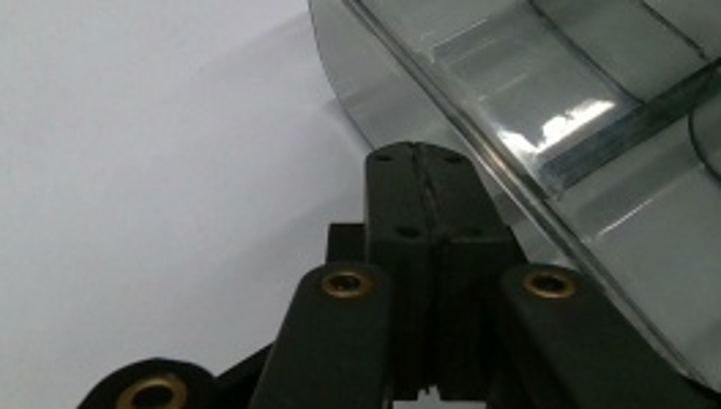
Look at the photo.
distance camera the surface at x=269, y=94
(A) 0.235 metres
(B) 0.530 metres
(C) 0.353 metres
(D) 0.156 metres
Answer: D
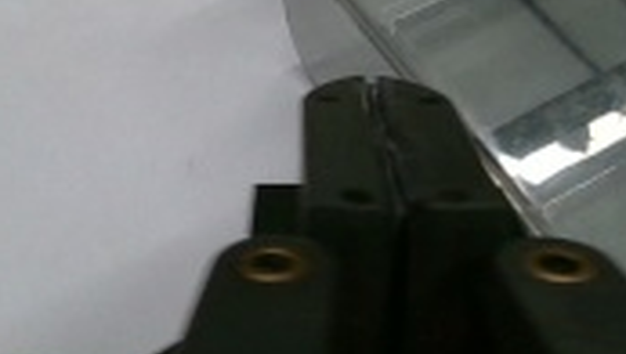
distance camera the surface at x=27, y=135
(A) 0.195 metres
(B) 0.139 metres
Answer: A
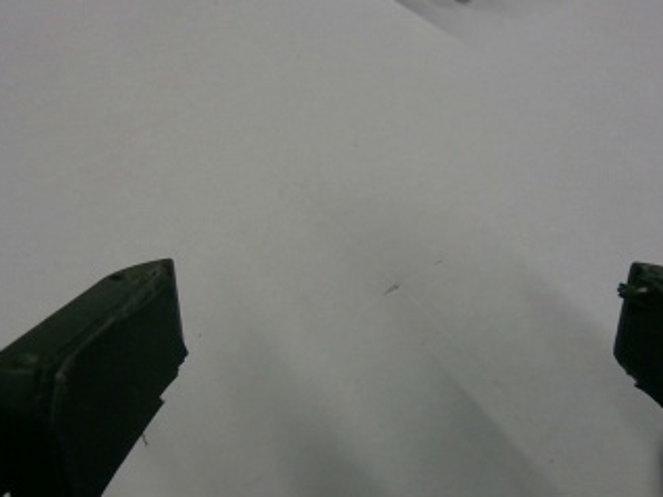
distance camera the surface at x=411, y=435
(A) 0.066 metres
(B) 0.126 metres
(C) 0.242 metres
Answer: B
